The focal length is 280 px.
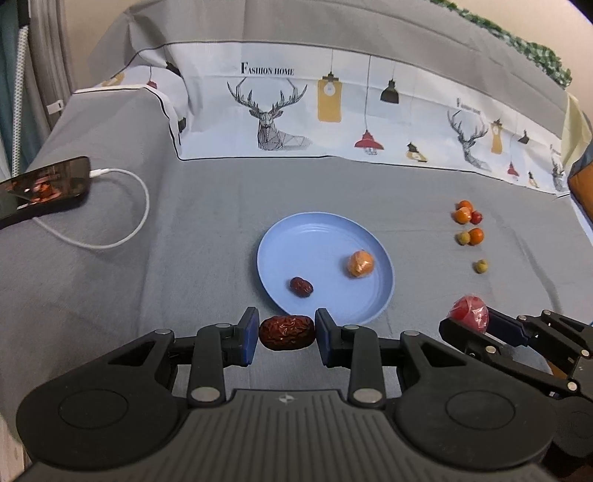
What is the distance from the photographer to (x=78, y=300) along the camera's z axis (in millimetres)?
190

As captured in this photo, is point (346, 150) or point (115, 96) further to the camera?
point (346, 150)

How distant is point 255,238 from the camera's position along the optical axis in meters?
0.42

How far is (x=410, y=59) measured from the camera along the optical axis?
1.794 ft

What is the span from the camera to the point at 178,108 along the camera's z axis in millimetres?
483

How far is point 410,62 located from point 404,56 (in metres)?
0.02

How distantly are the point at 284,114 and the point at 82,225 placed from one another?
1.698 ft

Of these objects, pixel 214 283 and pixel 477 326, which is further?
pixel 214 283

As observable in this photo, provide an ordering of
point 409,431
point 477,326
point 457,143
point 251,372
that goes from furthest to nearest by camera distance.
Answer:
point 457,143, point 251,372, point 477,326, point 409,431

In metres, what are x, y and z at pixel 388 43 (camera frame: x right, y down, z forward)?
(0.253, -0.514, 0.521)

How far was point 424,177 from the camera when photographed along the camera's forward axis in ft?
1.95

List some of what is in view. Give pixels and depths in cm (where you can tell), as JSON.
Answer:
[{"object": "phone", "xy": [45, 185]}, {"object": "blue plate", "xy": [282, 237], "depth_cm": 41.3}, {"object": "small dried date", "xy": [301, 286], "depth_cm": 35.7}, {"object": "bed", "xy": [208, 223], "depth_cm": 42.9}, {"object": "wrapped orange fruit", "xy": [360, 263], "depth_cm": 37.6}, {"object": "larger wrinkled date", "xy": [286, 333], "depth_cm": 13.6}]

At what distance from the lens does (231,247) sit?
0.40 metres

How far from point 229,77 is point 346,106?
0.29 metres

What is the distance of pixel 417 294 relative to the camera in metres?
0.39

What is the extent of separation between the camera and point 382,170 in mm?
583

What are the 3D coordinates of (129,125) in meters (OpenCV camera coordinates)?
(-0.233, -0.177, 0.325)

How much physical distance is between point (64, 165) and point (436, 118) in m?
0.84
